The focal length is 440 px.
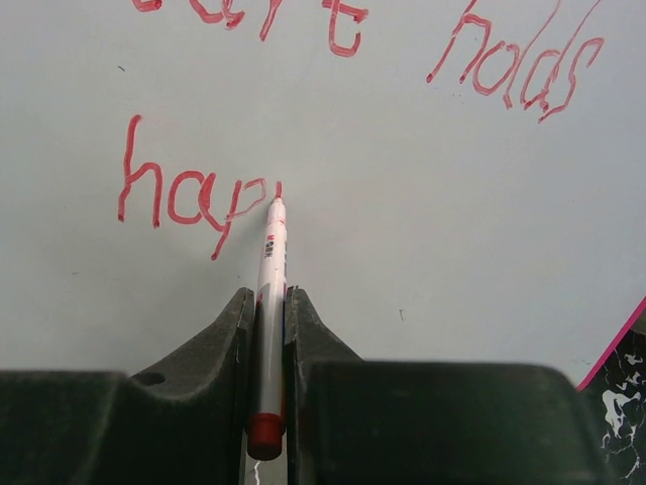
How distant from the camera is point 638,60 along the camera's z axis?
22.2 cm

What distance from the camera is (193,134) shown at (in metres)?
0.190

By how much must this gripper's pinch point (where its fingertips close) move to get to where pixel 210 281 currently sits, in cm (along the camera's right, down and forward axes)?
(-4.1, 0.1, 7.8)

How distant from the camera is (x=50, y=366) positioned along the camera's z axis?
0.740 feet

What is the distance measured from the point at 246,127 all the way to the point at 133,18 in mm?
61

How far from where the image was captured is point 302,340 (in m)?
0.097

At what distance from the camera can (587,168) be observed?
245 millimetres

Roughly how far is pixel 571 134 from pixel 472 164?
0.178 feet

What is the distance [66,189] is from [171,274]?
6.3cm

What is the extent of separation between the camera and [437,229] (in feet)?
0.794

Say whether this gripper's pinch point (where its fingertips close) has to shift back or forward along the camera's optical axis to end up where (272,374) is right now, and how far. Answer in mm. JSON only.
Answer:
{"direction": "back", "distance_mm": 36}

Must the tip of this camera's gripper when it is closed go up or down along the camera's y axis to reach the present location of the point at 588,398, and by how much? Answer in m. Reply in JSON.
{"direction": "down", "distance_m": 0.120}

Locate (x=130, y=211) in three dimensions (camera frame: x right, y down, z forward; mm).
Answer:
(-90, -14, 199)

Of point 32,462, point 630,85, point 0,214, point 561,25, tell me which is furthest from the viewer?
point 630,85

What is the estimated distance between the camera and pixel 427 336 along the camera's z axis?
10.99 inches

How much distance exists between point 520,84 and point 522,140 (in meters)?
0.029

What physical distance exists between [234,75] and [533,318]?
23.7 cm

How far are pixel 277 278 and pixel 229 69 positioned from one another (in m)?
0.091

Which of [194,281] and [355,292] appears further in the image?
[355,292]

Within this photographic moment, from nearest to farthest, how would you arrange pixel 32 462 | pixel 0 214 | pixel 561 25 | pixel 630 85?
pixel 32 462
pixel 0 214
pixel 561 25
pixel 630 85

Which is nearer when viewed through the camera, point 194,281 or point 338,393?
point 338,393

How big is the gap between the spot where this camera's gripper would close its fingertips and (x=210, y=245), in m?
0.080

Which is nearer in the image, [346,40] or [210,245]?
[346,40]

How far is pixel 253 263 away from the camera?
0.744 feet

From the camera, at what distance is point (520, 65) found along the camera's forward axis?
210 millimetres

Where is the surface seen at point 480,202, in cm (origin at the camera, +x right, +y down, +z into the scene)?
(8.4, -2.1, 24.1)

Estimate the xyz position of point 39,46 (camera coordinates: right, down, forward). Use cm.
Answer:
(-10.9, -7.5, 16.1)
